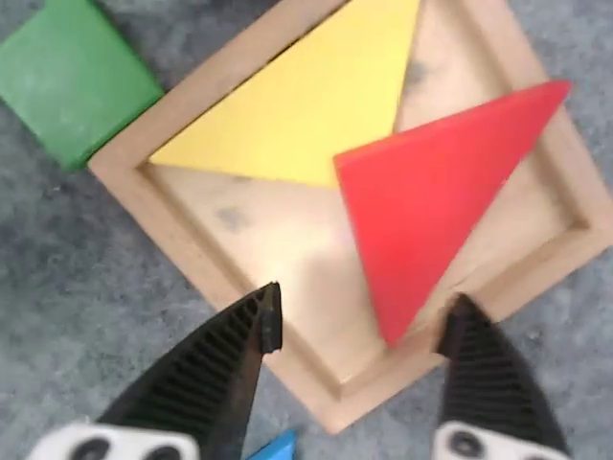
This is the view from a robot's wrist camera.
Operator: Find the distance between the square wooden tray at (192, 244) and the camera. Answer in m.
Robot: 0.133
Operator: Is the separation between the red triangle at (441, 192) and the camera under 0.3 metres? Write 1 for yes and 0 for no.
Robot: 1
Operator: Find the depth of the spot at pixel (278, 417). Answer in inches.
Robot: 6.4
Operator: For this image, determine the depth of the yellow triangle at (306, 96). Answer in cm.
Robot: 12.5
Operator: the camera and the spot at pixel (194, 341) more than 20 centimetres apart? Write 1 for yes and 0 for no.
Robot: 0
